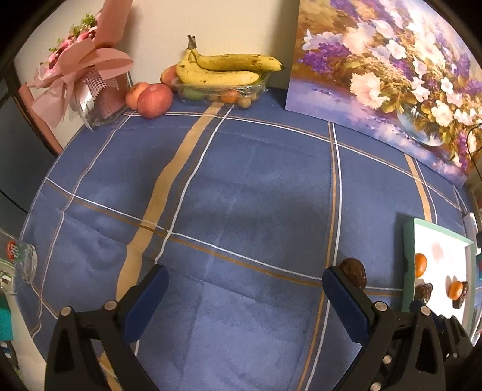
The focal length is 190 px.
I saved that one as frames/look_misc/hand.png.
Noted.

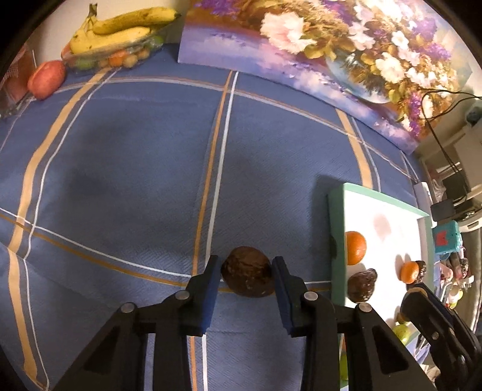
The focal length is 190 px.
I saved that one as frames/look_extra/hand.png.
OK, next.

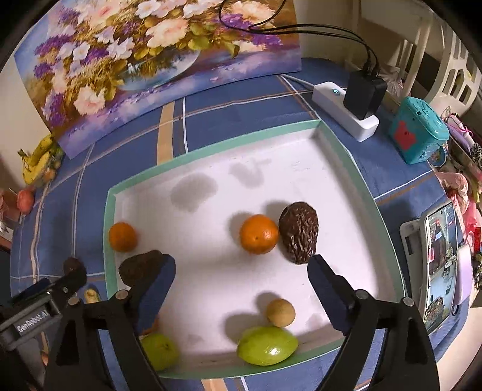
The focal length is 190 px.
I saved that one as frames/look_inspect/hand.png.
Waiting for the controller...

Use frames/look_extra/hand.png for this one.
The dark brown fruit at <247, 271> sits 11.6 cm from the camera.
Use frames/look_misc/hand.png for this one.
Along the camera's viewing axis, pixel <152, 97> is 27.4 cm out.
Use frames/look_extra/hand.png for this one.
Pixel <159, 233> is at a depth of 13.9 cm.
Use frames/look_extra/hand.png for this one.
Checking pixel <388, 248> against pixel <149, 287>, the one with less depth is pixel <149, 287>.
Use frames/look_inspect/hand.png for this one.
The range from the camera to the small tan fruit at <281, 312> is 13.1 cm.
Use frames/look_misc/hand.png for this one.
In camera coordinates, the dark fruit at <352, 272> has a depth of 16.5 cm.
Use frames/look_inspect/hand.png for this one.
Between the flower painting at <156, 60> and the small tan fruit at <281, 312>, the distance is 40.7 cm.
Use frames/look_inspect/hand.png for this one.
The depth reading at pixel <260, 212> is 19.0 cm.
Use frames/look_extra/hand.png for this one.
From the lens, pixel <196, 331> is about 6.5 cm away.
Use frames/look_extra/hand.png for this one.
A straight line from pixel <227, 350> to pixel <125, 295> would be 9.7 cm long.
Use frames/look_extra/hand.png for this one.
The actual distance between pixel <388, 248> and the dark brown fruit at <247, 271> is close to 22.8 cm.
